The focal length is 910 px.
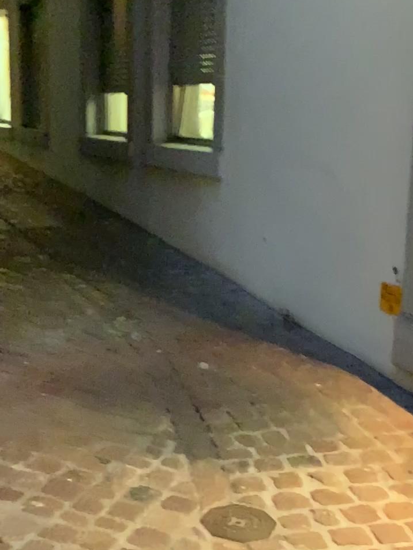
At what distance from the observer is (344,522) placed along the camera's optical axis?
2.45 m

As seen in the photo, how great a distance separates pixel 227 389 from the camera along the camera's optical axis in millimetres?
3365

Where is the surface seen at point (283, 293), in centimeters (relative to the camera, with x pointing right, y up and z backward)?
(36, -9, -429)

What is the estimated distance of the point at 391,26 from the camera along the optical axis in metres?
3.40

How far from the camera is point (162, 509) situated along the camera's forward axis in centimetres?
246

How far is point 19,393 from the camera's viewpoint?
312 centimetres

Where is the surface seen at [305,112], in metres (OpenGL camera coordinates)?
(0.43, 0.71, -4.03)

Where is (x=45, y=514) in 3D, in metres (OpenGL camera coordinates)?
(-0.42, -0.62, -2.35)

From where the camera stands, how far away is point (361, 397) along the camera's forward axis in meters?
3.32

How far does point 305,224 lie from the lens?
4094 mm

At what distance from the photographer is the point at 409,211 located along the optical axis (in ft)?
10.9

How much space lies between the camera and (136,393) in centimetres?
326
